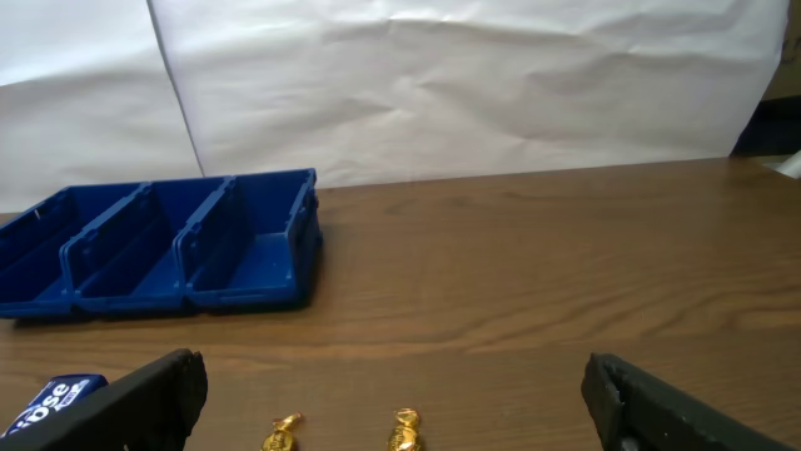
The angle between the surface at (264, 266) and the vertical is 89 degrees.
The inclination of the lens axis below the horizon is 29 degrees.
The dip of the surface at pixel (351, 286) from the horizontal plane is 0 degrees.
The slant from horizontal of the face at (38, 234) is 86 degrees.
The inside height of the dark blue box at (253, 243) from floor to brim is 7.9 centimeters.
